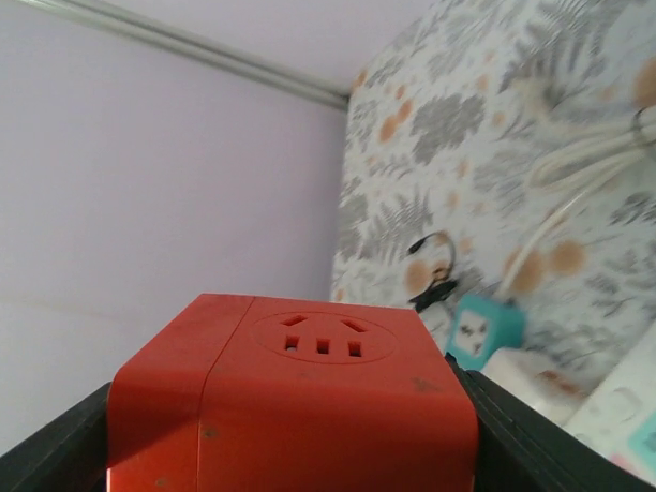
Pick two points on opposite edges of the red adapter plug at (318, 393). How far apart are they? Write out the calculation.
Physical size: about 6.1 cm
Edge pixels: (109, 393), (465, 393)
Apparent size = 465 - 109 = 356 px
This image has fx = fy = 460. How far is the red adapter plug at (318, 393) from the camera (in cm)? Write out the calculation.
Distance = focal length * physical size / apparent size = 460 * 6.1 / 356 = 7.9 cm
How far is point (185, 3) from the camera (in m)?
0.675
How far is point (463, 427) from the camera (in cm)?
7.4
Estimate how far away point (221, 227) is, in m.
0.730
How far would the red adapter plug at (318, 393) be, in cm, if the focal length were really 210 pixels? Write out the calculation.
Distance = focal length * physical size / apparent size = 210 * 6.1 / 356 = 3.6 cm
